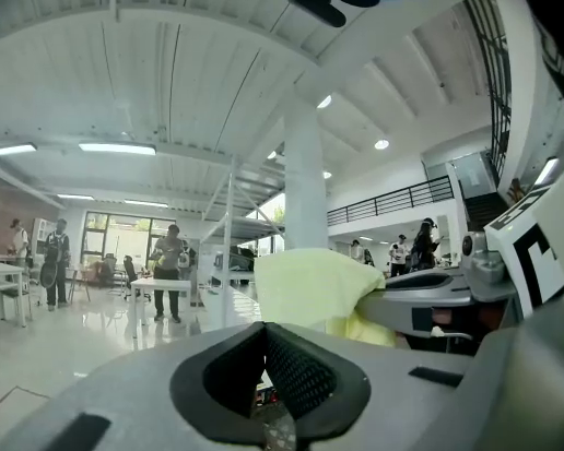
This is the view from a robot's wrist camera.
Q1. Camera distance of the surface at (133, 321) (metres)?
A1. around 1.41 m

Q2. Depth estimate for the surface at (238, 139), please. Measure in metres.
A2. around 2.36 m

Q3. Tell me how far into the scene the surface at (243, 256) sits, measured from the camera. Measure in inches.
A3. around 61 in

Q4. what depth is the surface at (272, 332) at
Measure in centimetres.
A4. around 9 cm

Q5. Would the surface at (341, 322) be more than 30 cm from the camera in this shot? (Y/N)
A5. N

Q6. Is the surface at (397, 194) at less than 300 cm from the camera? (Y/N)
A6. N

